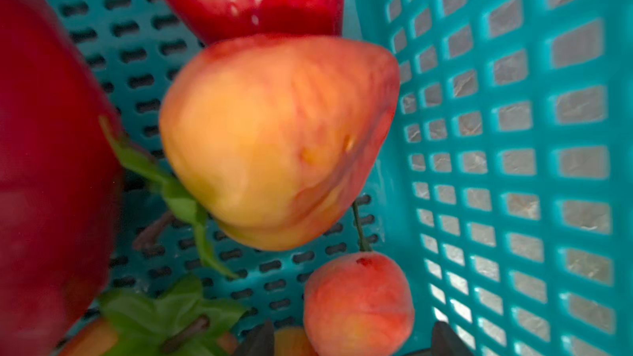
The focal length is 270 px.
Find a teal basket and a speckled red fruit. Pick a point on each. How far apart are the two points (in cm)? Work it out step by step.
Teal basket: pixel (541, 200), depth ≈ 6.4 cm
Speckled red fruit: pixel (358, 301), depth ≈ 8.8 cm
Offset in the image plane ≈ 5.3 cm
Depth offset = 8.8 − 6.4 = 2.4 cm
Distance = √(offset in the image plane² + depth offset²) = √(5.3² + 2.4²) = 5.8 cm
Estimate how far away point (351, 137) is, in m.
0.070
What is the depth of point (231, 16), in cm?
7.4
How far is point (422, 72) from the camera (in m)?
0.092
